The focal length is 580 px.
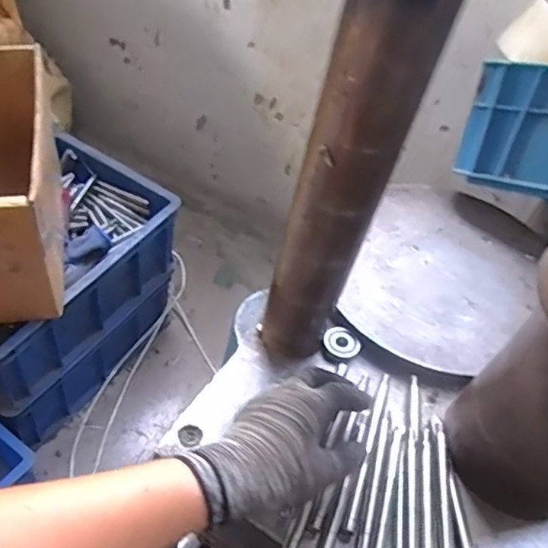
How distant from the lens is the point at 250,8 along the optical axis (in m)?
1.09

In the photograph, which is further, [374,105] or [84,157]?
[84,157]

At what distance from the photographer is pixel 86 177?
0.98 m

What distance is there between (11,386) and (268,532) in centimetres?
48.0

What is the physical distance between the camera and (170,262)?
1006mm

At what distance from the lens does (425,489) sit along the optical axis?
19.02 inches

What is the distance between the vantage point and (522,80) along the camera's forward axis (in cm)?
67.5

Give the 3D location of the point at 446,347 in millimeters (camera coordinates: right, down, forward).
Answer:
(162, 77, 587)

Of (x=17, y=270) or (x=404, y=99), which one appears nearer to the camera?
(x=404, y=99)

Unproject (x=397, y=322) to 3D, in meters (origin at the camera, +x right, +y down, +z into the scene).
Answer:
(0.119, 0.054, 0.603)

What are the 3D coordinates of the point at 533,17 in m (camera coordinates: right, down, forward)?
(0.290, -0.285, 0.788)

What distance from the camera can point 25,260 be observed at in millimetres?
644

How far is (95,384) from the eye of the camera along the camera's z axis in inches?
38.24

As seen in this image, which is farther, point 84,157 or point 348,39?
point 84,157

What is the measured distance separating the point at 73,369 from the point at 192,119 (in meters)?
0.63

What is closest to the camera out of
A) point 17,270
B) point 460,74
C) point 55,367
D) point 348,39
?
point 348,39

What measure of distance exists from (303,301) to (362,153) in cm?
15.2

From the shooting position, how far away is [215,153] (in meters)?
1.30

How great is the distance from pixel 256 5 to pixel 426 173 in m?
0.40

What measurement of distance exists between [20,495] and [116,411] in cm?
64.6

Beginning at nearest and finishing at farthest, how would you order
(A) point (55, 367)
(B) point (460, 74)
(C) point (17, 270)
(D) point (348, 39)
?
(D) point (348, 39), (C) point (17, 270), (A) point (55, 367), (B) point (460, 74)

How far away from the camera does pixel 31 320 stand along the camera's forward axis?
2.419 ft

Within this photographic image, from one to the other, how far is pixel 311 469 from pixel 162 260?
25.02 inches
